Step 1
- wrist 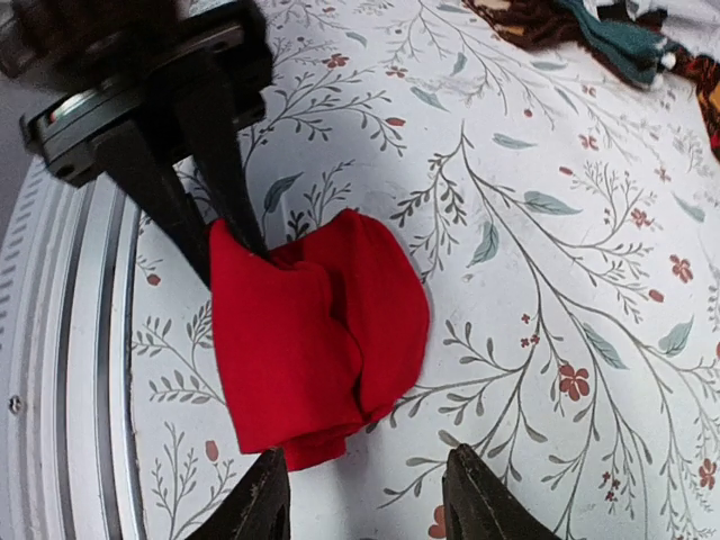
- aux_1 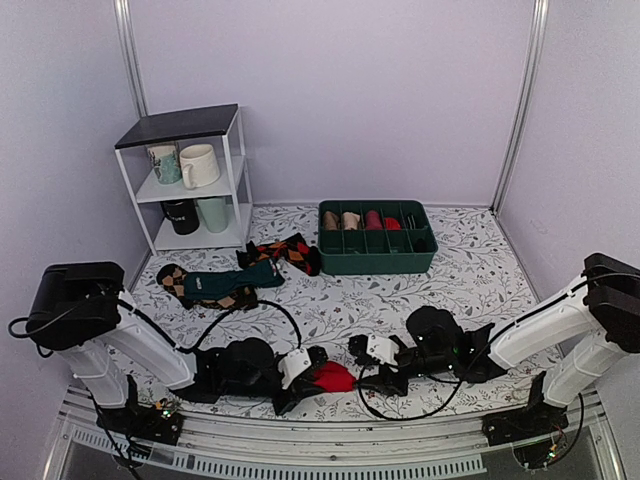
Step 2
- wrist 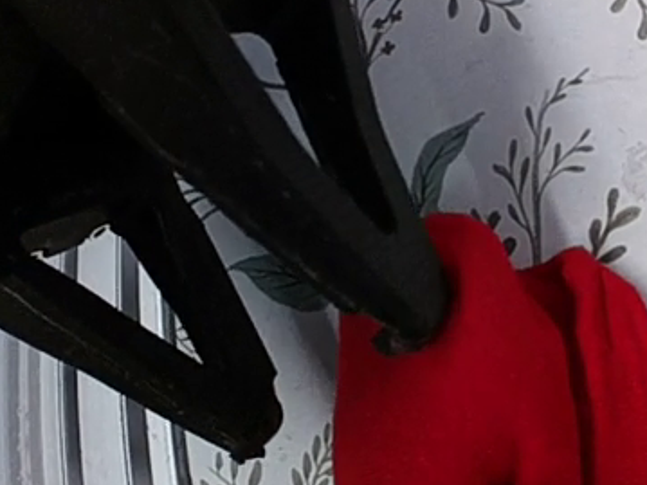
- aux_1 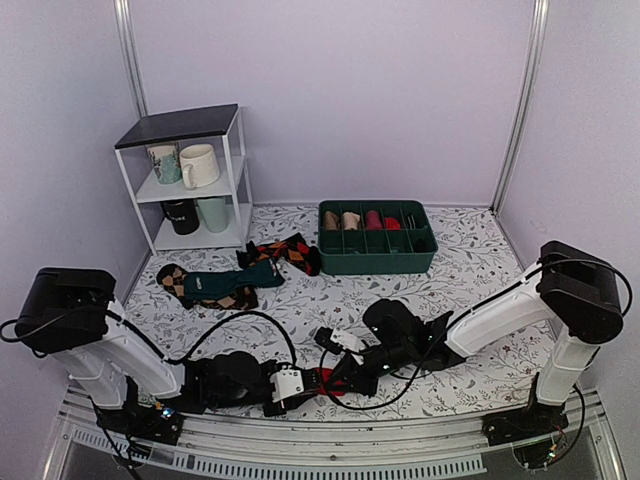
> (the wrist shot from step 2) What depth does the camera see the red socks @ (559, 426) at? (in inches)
3.6 inches
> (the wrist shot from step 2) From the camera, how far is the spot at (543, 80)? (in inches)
5.3 inches
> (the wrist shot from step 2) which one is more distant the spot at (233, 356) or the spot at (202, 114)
the spot at (233, 356)
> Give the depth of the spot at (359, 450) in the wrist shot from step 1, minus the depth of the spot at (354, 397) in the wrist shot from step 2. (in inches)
1.1 inches
